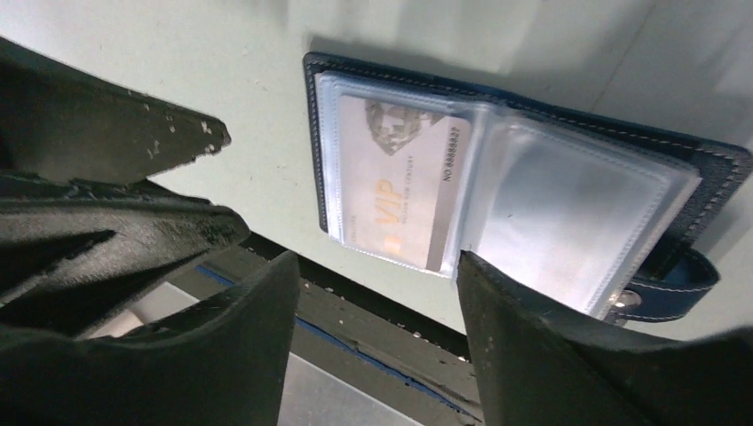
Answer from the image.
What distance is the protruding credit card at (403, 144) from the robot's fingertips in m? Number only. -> 0.048
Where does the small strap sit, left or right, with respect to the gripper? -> right
